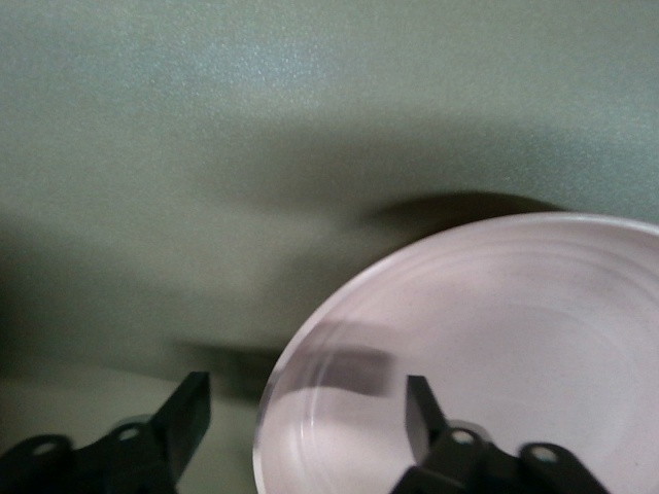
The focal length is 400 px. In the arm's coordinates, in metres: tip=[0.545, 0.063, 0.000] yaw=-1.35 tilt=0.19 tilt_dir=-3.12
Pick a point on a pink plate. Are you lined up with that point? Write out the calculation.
Pink plate: at (494, 340)
Spot straight below the gripper: (307, 402)
Error right in the picture ≈ 0.074 m
Error up in the picture ≈ 0.028 m
Picture right, in the arm's axes = (cos(yaw), sin(yaw)) = (cos(-1.35), sin(-1.35)) = (0.219, -0.976)
Picture up, in the arm's axes = (-sin(yaw), cos(yaw)) = (0.976, 0.219)
Move = error right × picture right + error up × picture up = 0.074 × (0.219, -0.976) + 0.028 × (0.976, 0.219) = (0.044, -0.066) m
Target = tip + move = (0.545, 0.063) + (0.044, -0.066) = (0.589, -0.003) m
Distance to move = √(0.044² + (-0.066)²) = 0.079 m
Lined up (within 0.02 m)? 0.079 ≥ 0.02, so no
